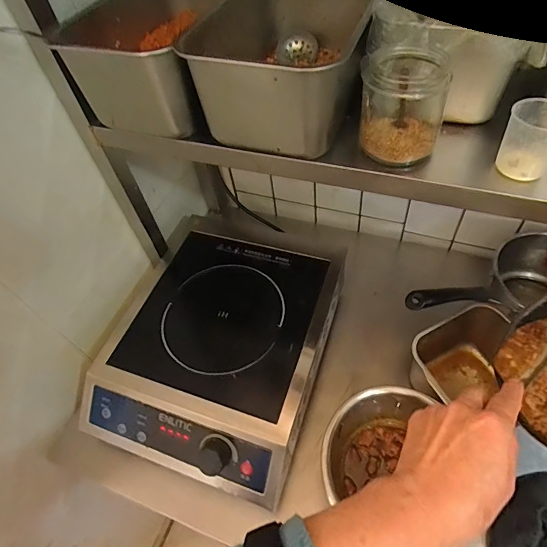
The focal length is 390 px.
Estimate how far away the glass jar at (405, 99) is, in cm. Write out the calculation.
Endpoints: (405, 46), (405, 167)
True size ≈ 12.8 cm
Size in pixels = 167 − 46 = 121 px
Depth = focal length × true size ÷ size in pixels = 390 × 12.8 ÷ 121 = 41.3 cm
